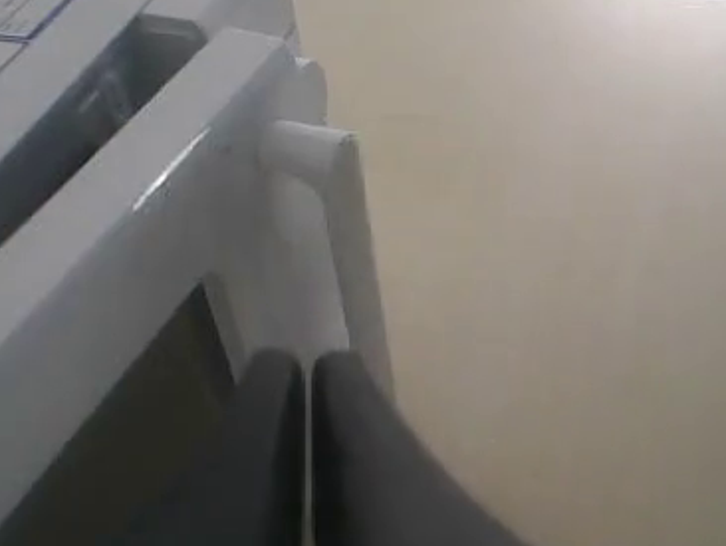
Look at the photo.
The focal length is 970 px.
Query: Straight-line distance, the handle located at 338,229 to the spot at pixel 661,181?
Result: 13.3 in.
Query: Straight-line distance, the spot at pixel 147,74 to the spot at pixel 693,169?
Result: 15.2 in.
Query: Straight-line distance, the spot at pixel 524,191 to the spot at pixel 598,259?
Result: 2.9 in.
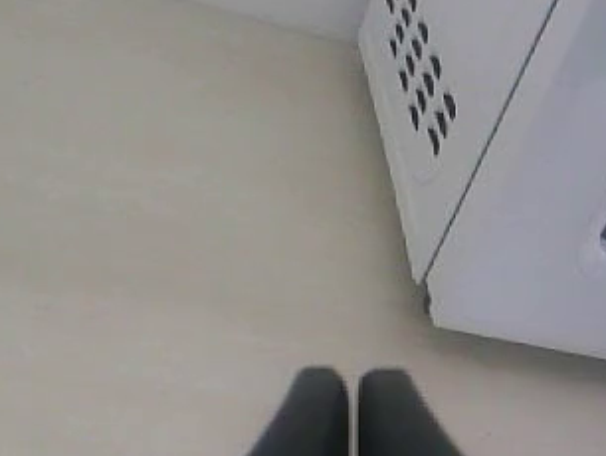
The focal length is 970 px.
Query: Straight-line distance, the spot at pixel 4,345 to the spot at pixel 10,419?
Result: 1.4 in.
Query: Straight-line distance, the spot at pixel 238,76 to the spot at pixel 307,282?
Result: 7.4 in.
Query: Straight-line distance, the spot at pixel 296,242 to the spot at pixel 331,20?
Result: 9.0 in.
